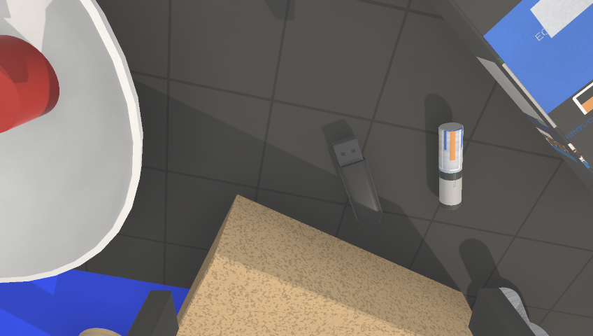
Q1. How far in front of the end effector tip, along its axis, is the battery at [450, 165]?
A. 3.6 centimeters B. 5.8 centimeters
A1. B.

Q2. Sideways, where's the battery at [450, 165] compared to the fingertips?
A. right: 6.4 centimeters B. left: 6.4 centimeters
A2. A.

Q3. The battery at [450, 165] - up or down from the gripper's centerline in the wrist image?
A. down B. up
A3. B.

